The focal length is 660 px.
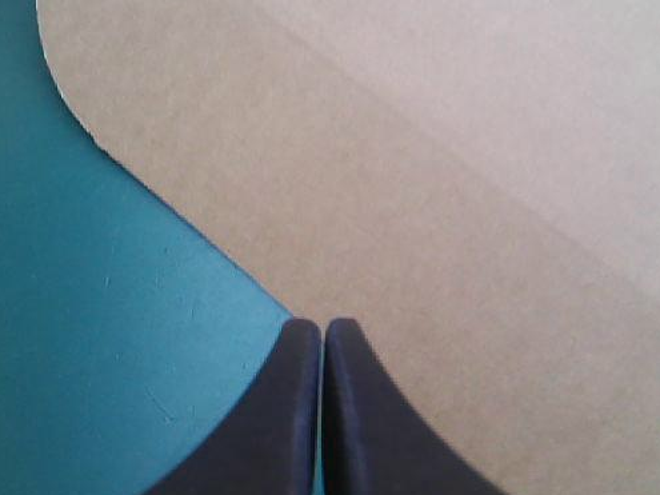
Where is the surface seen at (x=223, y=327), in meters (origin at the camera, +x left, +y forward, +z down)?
(0.046, 0.285, 0.034)

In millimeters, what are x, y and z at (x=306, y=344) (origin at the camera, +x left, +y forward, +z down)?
(4, 107, 15)

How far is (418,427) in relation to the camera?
87mm

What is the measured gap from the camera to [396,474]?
75 mm

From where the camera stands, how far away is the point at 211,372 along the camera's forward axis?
0.920ft

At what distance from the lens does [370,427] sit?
0.085 metres

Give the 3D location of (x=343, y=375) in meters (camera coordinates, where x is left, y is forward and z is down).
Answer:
(-0.002, 0.098, 0.019)

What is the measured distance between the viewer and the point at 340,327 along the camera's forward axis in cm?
11.7

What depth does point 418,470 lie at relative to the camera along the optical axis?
0.075m

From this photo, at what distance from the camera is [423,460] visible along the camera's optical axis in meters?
0.078

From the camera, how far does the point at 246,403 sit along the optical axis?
90mm

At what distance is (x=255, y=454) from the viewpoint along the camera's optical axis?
0.078 meters
